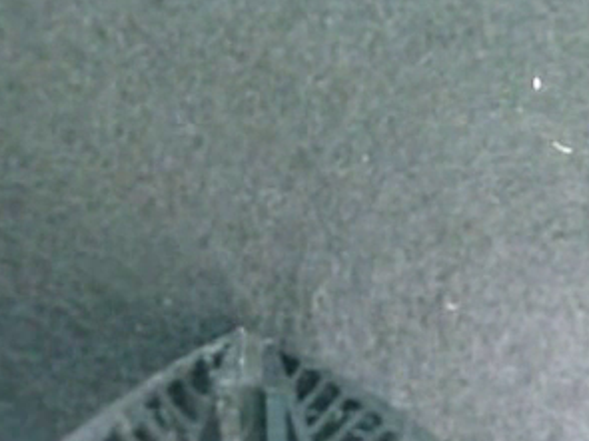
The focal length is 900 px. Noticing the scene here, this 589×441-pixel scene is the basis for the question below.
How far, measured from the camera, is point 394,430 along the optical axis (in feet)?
0.354

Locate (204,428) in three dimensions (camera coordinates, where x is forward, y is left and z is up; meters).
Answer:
(0.113, 0.011, -0.026)

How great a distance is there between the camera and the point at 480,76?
144mm

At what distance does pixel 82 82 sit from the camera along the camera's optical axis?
14.0 cm

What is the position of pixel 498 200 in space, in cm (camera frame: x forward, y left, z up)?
(14.2, -3.2, 0.3)

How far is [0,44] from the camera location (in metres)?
0.141

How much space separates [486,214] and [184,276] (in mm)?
48

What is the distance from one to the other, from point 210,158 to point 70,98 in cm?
2.3

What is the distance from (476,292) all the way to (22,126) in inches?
2.94

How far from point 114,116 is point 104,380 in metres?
0.040

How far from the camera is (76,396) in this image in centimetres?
13.8

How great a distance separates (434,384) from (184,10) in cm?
7.0

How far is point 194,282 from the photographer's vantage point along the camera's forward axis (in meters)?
0.139

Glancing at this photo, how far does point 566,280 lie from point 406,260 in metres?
0.026

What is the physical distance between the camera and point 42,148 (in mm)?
139

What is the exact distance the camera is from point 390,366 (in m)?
0.140

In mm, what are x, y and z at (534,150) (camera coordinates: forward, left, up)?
(144, -39, 11)

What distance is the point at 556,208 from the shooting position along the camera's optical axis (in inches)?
5.63
